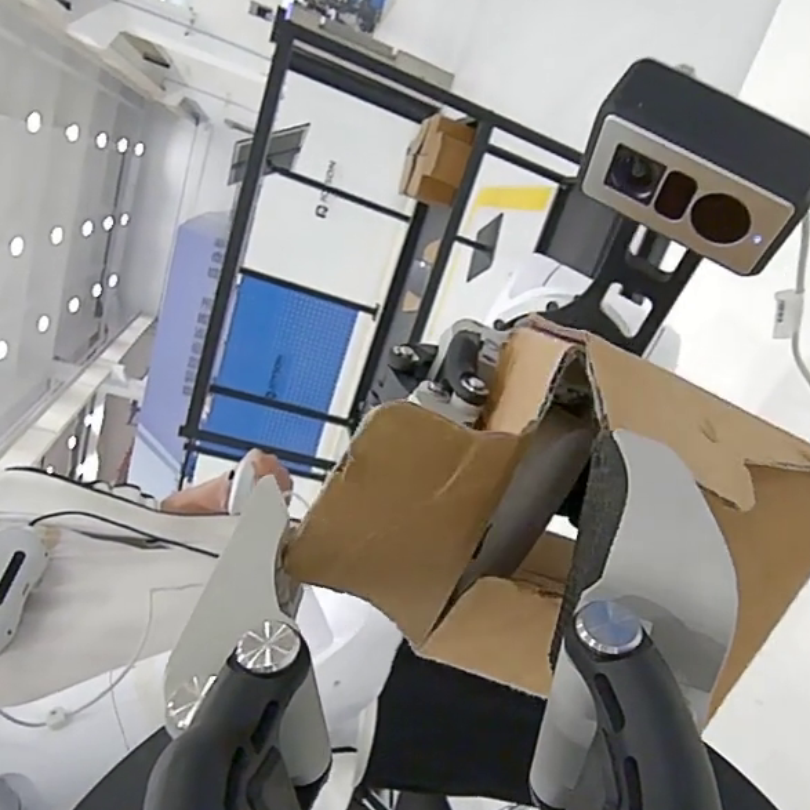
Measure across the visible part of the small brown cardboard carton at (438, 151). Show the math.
Real span ≈ 18.6 cm
Opposite edges: (422, 202), (450, 118)
Span in pixels = √((450 − 422)² + (202 − 118)²) = 89 px
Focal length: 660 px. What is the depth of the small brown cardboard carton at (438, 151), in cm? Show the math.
Distance = focal length × real span / span in pixels = 660 × 18.6 / 89 = 137.9 cm
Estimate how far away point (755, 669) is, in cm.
43.4
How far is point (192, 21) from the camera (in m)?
4.83
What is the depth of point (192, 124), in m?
5.43
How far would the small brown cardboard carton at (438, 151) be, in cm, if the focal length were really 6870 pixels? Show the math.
Distance = focal length × real span / span in pixels = 6870 × 18.6 / 89 = 1435.8 cm
